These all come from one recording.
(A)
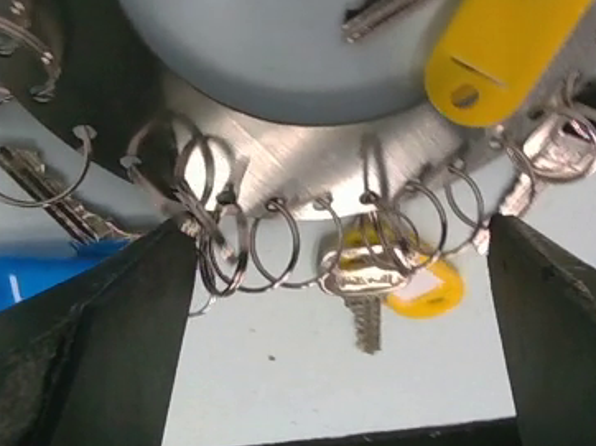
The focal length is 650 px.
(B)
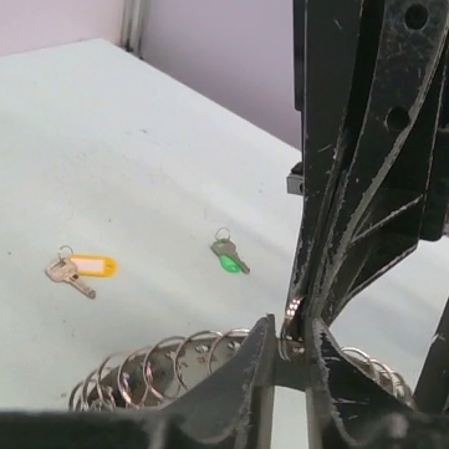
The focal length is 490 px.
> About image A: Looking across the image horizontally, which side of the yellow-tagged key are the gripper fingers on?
left
